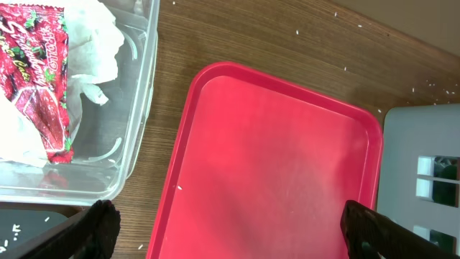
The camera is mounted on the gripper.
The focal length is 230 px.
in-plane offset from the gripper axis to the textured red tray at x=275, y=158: right: 61 mm, down: 99 mm
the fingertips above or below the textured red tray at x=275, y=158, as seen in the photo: below
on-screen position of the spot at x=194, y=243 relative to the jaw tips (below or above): below
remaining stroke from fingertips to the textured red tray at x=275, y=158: 193 mm
